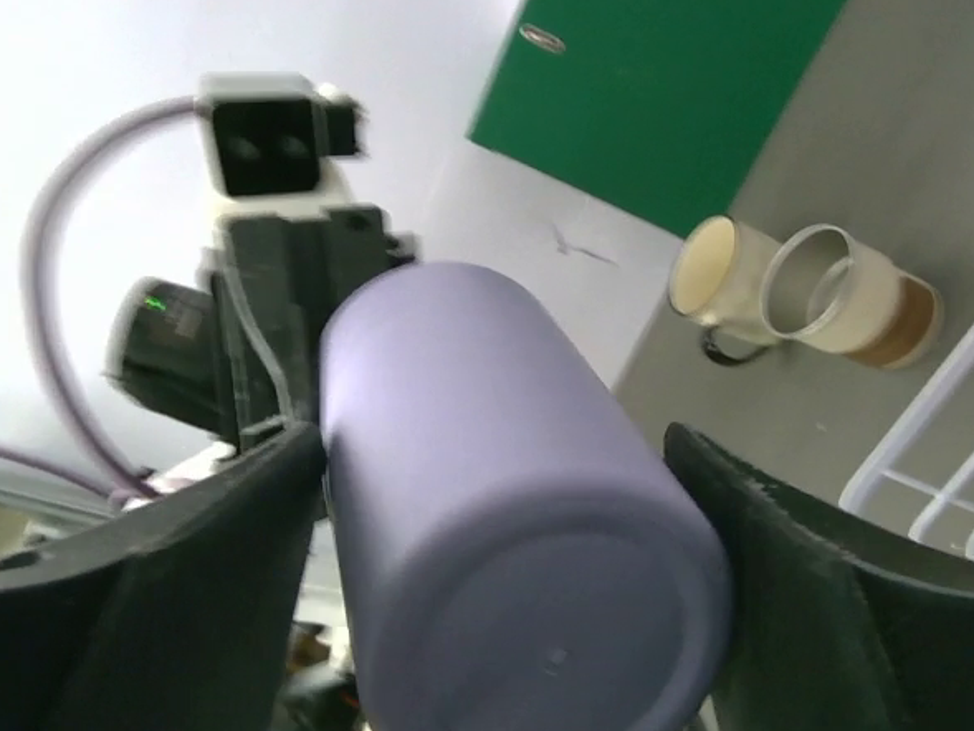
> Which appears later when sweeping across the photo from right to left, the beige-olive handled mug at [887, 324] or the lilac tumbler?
The lilac tumbler.
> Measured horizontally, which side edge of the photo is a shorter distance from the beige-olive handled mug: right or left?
Right.
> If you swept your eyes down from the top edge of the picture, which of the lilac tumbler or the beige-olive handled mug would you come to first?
The beige-olive handled mug.
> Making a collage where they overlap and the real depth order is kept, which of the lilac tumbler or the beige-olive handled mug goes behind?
The beige-olive handled mug.
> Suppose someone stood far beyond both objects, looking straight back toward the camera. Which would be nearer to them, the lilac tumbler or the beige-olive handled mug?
The beige-olive handled mug.
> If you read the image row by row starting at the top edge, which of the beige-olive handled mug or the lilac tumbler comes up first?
The beige-olive handled mug.
